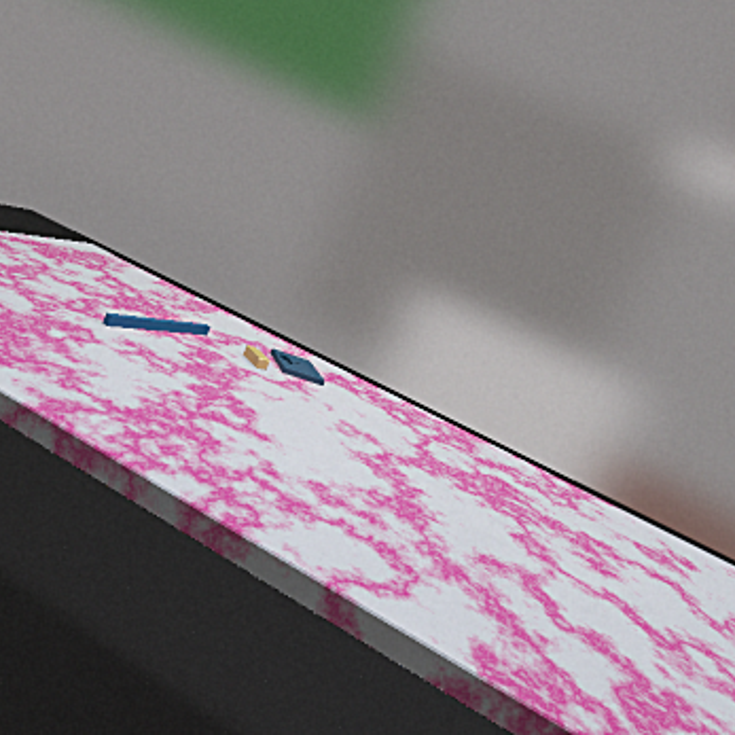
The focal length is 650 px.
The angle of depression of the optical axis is 11°.
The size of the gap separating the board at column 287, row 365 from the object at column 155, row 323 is 132 millimeters.
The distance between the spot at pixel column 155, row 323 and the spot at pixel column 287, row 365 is 248 millimeters.
